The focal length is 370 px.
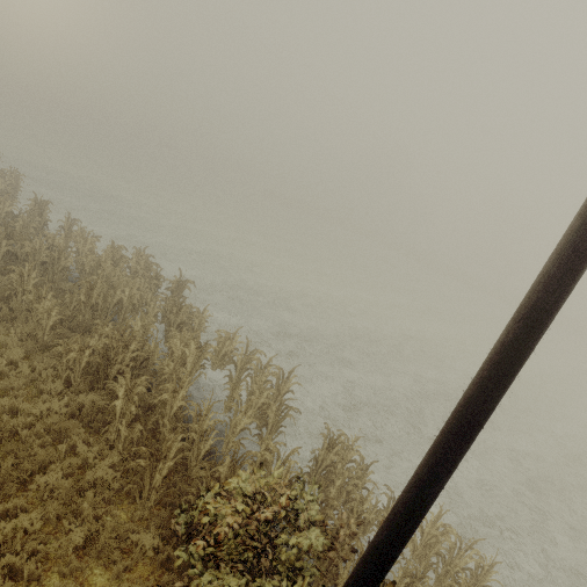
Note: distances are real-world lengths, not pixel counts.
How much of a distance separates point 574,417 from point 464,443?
986 inches

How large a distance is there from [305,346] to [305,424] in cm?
554

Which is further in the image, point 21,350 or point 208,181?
point 208,181

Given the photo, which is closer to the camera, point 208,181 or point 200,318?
point 200,318

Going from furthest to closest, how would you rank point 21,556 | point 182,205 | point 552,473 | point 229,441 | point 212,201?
point 212,201 > point 182,205 > point 552,473 > point 229,441 > point 21,556

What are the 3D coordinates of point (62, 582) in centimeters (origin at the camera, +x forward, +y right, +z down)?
(593, -363, 455)

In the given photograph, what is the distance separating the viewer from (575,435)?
19.2 metres

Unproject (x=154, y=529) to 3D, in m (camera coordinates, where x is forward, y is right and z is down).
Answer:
(7.08, -2.60, 4.45)

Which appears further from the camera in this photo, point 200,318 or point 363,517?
point 200,318

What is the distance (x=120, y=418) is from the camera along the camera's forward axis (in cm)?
834

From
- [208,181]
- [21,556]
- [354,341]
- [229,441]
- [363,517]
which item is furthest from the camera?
[208,181]

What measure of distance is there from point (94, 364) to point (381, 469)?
872cm

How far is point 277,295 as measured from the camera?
22575 mm

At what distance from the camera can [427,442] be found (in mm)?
13531

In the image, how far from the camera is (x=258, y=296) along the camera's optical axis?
2113 centimetres

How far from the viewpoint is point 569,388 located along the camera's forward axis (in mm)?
27113

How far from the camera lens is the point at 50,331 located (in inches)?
417

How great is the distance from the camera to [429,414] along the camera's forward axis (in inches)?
610

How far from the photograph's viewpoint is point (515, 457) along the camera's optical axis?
48.6ft

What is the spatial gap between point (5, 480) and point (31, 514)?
1174 millimetres

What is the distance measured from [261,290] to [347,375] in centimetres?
837
